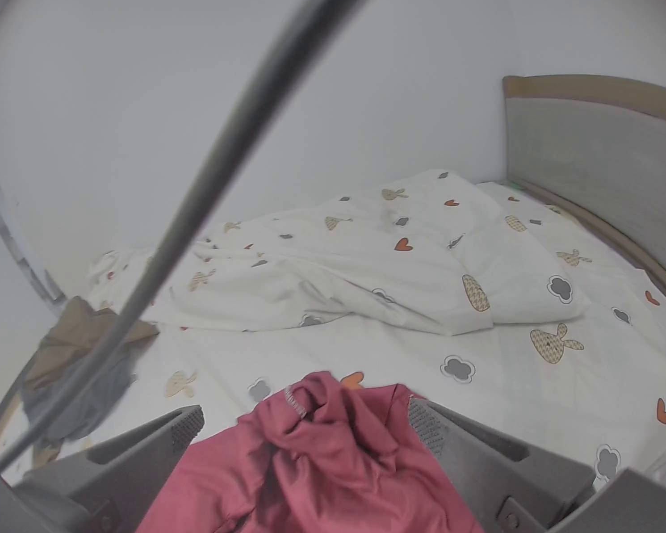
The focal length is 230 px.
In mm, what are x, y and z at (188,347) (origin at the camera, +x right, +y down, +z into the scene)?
(-307, 169, 416)

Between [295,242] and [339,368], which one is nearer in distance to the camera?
[339,368]

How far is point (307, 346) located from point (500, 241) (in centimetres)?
39.2

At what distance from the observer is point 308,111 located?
0.714 meters

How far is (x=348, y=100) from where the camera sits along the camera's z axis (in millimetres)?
703

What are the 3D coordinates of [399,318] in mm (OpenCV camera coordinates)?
(101, 77, 342)

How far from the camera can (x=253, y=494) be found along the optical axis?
15.5 centimetres

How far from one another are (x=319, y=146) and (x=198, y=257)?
548mm

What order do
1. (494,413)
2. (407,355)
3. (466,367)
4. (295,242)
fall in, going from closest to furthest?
(494,413), (466,367), (407,355), (295,242)

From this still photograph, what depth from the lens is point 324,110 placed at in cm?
71.6

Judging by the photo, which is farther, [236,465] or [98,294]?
[98,294]

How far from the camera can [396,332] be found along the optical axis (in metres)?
0.346

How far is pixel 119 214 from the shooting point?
2.806 ft

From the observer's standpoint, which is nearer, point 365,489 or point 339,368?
point 365,489

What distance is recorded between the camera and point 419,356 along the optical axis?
300 mm

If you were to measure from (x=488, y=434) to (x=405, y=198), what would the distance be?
729mm

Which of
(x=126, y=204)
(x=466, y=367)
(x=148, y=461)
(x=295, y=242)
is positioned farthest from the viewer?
(x=126, y=204)

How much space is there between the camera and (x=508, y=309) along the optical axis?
0.928 feet

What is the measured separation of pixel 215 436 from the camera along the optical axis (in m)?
0.205

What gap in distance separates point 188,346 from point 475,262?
57.7 centimetres

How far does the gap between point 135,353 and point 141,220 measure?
74.5 cm

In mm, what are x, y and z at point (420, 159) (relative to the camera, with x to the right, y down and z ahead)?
(326, -394, 806)

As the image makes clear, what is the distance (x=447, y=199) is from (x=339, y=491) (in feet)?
2.155
